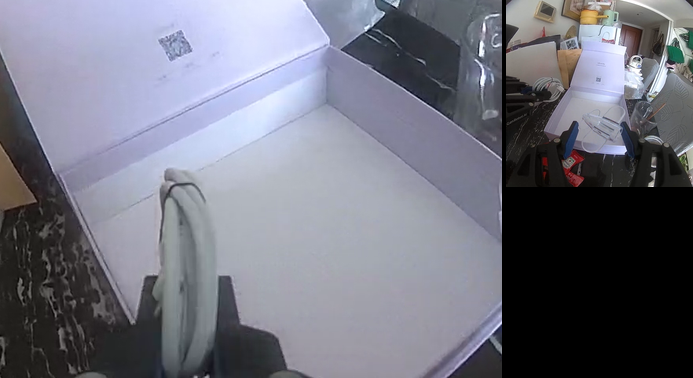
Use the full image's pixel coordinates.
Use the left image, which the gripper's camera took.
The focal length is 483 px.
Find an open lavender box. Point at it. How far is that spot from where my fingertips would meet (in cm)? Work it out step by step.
Where the fingertips would meet: pixel (185, 284), depth ≈ 13.1 cm
Open lavender box: pixel (409, 156), depth ≈ 31.8 cm
Forward = object depth − fingertip depth = 31.8 − 13.1 = 18.7 cm
Right of the fingertips ≈ 15.8 cm
Down from the fingertips ≈ -3.5 cm
Straight-line distance = √(forward² + right² + down²) = √(18.7² + 15.8² + (-3.5)²) = 24.7 cm
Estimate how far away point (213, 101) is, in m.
0.33
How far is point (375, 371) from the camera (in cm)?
22.8
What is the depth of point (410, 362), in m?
0.23
